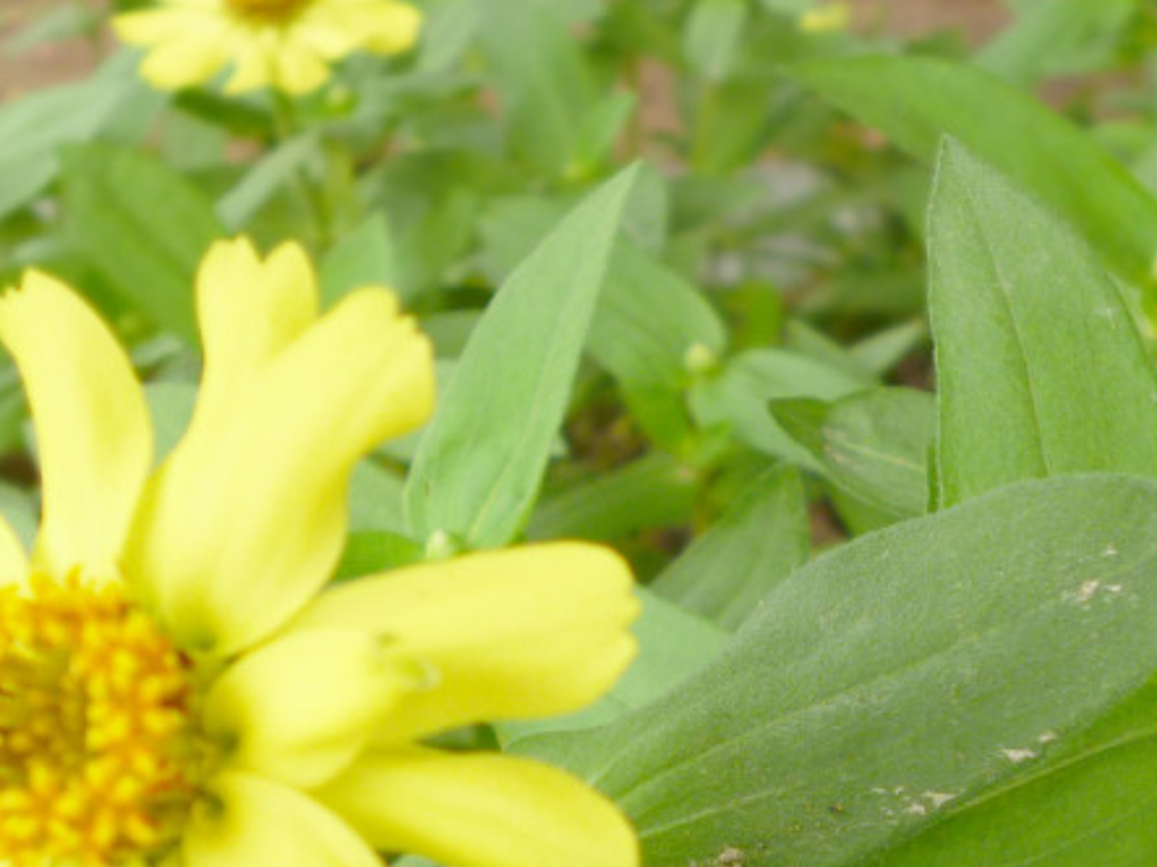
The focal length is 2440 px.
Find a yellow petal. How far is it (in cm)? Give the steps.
Position in the image: (278, 473)
Endpoints: (171, 628), (395, 299)
Size in pixels = sqrt((395 - 171)**2 + (628 - 299)**2) = 398 px
Physical size ~ 1.7 cm
Distance = focal length * physical size / size in pixels = 2440 * 1.7 / 398 = 10.4 cm
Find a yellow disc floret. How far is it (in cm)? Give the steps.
Position in the image: (61, 727)
Endpoints: (37, 573), (82, 865)
Size in pixels = sqrt((82 - 37)**2 + (865 - 573)**2) = 295 px
Physical size ~ 1.3 cm
Distance = focal length * physical size / size in pixels = 2440 * 1.3 / 295 = 10.8 cm
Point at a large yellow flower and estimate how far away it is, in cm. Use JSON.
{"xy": [168, 763], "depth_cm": 10.5}
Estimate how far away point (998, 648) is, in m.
0.103
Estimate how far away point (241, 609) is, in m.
0.108
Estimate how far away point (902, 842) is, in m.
0.107
